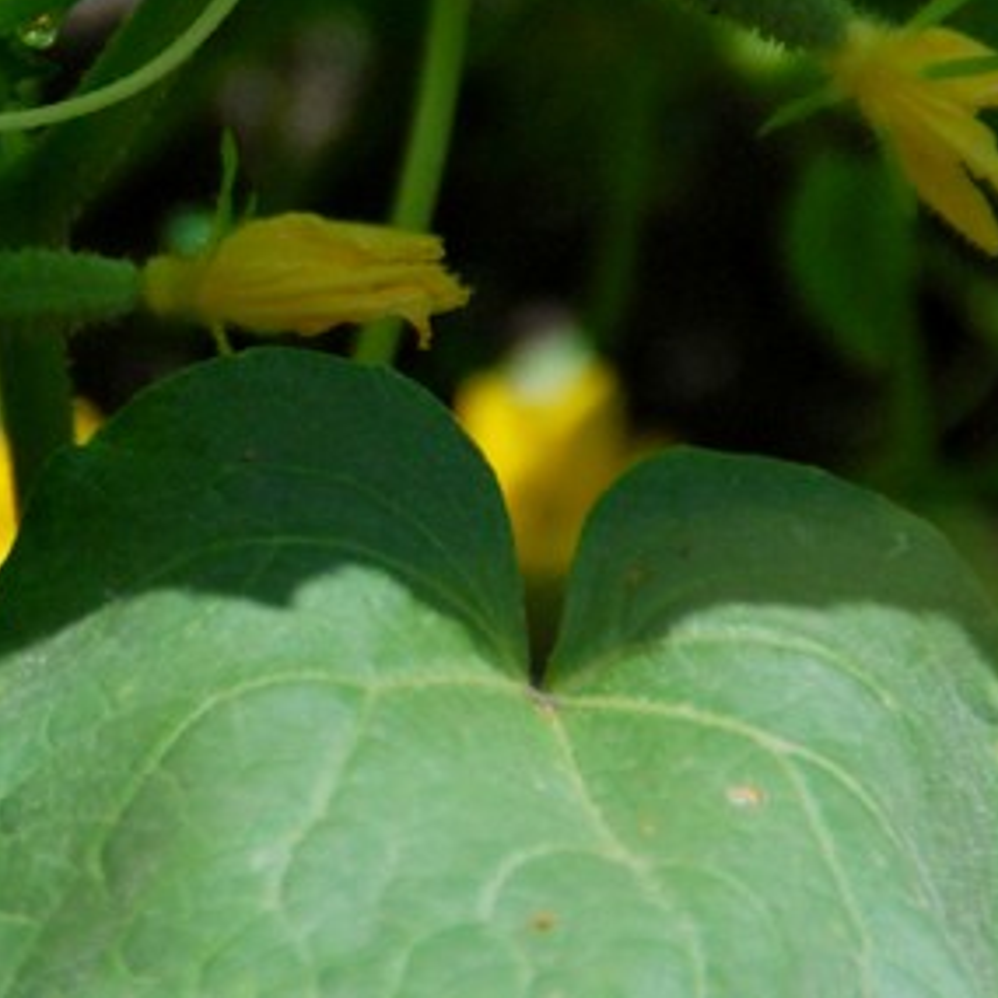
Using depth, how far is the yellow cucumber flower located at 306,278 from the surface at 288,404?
around 0.6 inches
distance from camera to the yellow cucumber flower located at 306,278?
around 22.2 inches
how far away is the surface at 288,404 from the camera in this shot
around 21.9 inches
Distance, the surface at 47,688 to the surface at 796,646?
around 3.2 inches
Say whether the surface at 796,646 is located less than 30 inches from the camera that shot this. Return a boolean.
true
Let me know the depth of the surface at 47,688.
around 20.8 inches
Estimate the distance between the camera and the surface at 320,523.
around 21.3 inches
